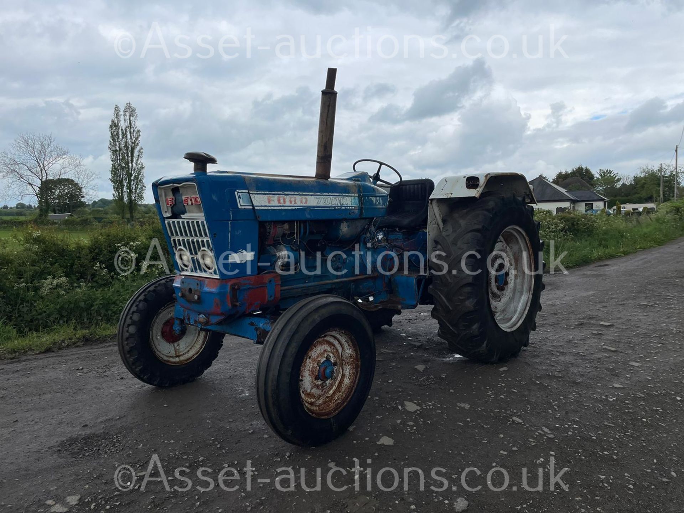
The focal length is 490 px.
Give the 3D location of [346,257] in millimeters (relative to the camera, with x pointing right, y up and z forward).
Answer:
(33, -7, 3902)

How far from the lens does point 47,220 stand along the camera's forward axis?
1292 centimetres

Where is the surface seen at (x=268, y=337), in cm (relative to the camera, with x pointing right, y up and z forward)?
(-41, -45, 275)

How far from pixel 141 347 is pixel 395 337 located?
2558 millimetres

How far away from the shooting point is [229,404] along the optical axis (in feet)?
11.5

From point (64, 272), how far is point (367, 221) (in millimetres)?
4992

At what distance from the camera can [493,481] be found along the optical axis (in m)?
2.51

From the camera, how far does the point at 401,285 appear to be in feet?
13.4

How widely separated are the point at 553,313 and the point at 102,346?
17.1 ft

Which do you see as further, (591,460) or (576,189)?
(576,189)

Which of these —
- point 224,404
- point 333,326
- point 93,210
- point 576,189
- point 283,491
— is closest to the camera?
point 283,491

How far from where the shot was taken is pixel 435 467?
264cm

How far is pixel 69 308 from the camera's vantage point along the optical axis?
5957 mm

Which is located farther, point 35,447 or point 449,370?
point 449,370

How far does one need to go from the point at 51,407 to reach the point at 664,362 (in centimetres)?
486

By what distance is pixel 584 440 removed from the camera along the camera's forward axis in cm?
288

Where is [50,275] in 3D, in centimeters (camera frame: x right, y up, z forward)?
(-389, -25, 651)

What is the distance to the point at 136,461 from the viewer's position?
2775 millimetres

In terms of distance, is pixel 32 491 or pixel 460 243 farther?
pixel 460 243

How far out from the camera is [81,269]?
700 cm

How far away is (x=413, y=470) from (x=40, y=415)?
2.64 meters

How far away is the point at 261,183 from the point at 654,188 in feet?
227

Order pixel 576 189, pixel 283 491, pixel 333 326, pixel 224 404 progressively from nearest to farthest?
pixel 283 491, pixel 333 326, pixel 224 404, pixel 576 189
